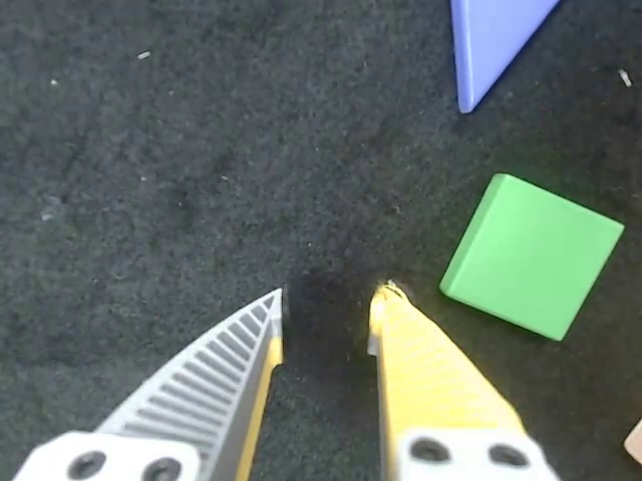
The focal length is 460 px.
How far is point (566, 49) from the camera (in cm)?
12.8
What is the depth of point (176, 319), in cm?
14.9
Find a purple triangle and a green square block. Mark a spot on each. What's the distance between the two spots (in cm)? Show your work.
Purple triangle: at (492, 29), depth ≈ 12.4 cm
Green square block: at (534, 251), depth ≈ 13.1 cm
Gap across the image ≈ 6.2 cm
Depth gap = 13.1 - 12.4 = 0.7 cm
Total distance = √(gap across the image² + depth gap²) = √(6.2² + 0.7²) = 6.2 cm
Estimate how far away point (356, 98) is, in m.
0.13
